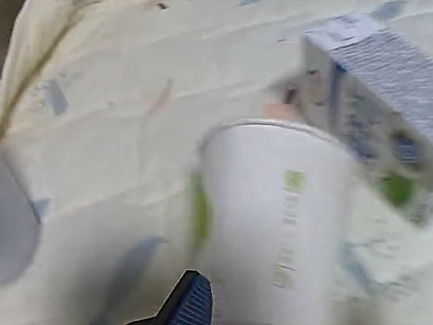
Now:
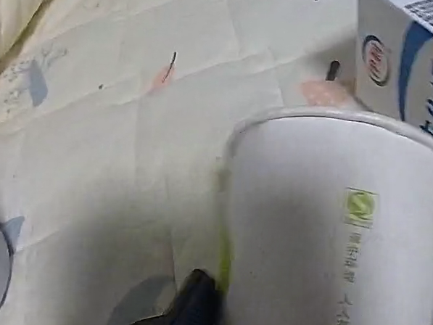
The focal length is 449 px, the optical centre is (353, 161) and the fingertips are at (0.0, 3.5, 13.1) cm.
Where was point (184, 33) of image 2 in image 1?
[177, 63]
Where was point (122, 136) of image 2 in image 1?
[128, 142]
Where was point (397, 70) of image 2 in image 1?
[329, 95]
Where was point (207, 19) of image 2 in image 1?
[195, 54]
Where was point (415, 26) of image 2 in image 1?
[336, 64]
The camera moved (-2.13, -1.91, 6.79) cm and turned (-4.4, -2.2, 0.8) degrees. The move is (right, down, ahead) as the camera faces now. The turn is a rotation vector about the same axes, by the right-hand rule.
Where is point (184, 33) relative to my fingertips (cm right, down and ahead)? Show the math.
Same point in image 1: (177, 63)
Lens distortion: too large to triangulate
Depth ≈ 24.3 cm
Right of the camera ≈ -9.9 cm
Down from the camera ≈ -7.5 cm
Offset = (right, down, depth) − fingertips = (-9.9, -7.5, 24.3) − (0.0, 3.5, 13.1) = (-9.9, -11.0, 11.2) cm
Between the fingers? no
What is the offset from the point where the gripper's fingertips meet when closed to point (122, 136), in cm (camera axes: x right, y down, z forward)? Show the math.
Same point in image 1: (128, 142)
Lens distortion: too large to triangulate
Depth ≈ 19.8 cm
Right of the camera ≈ -11.2 cm
Down from the camera ≈ -1.2 cm
Offset = (right, down, depth) − fingertips = (-11.2, -1.2, 19.8) − (0.0, 3.5, 13.1) = (-11.2, -4.7, 6.7) cm
Between the fingers? no
